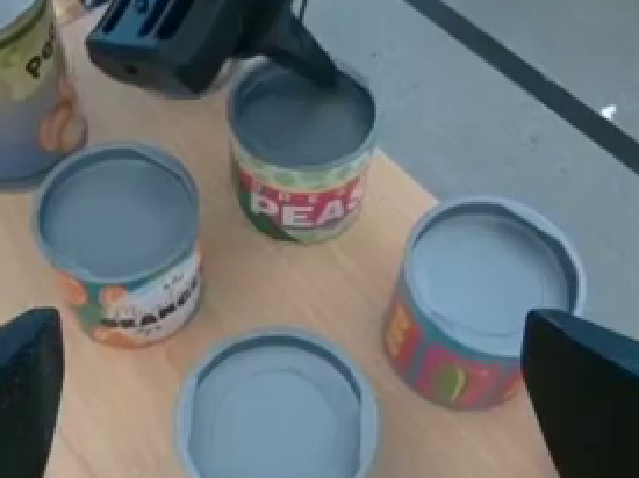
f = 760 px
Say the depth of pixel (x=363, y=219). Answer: around 35.4 cm
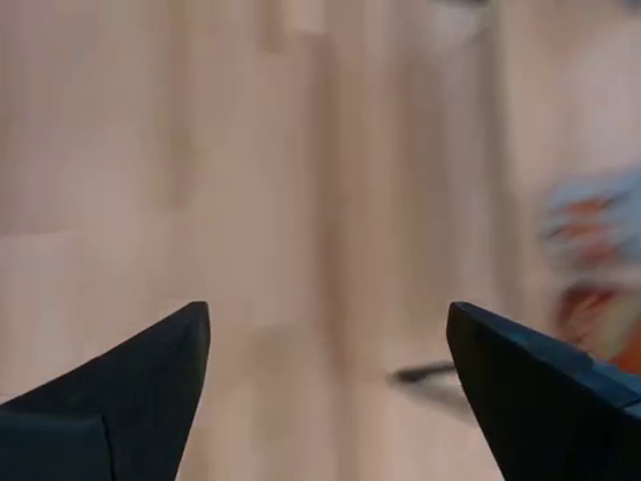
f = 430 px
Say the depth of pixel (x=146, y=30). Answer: around 34.3 cm
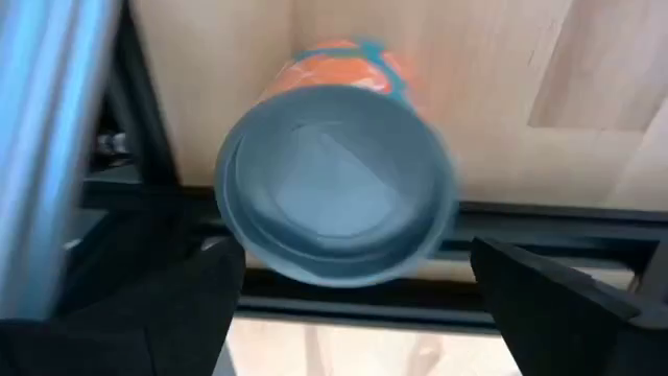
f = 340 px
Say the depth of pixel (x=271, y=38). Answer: around 12.2 cm
